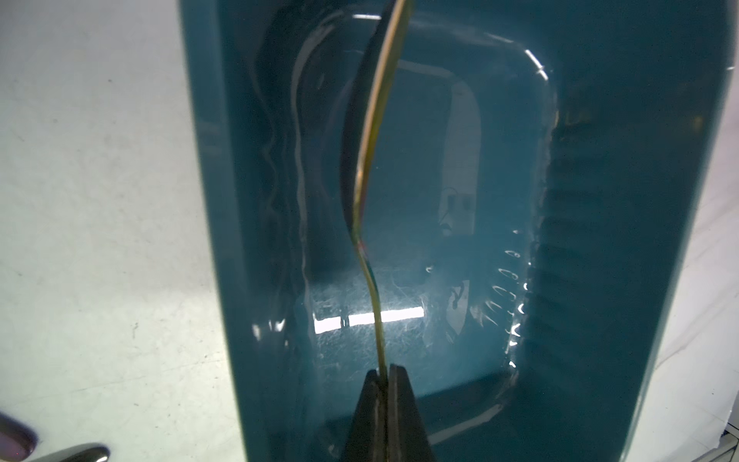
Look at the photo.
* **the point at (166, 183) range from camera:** 9.6 centimetres
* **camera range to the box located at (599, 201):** 12.5 centimetres
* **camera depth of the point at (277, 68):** 9.3 centimetres
